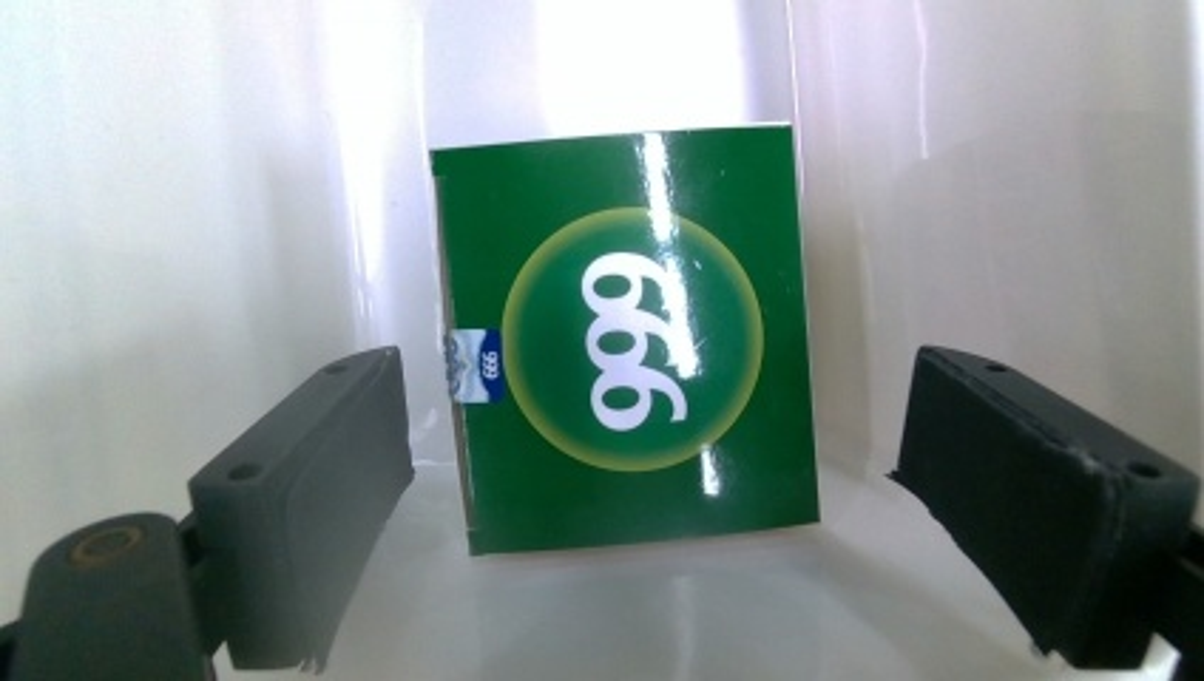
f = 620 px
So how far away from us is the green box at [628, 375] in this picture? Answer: 5.0 inches
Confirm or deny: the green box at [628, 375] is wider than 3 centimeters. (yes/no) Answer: yes
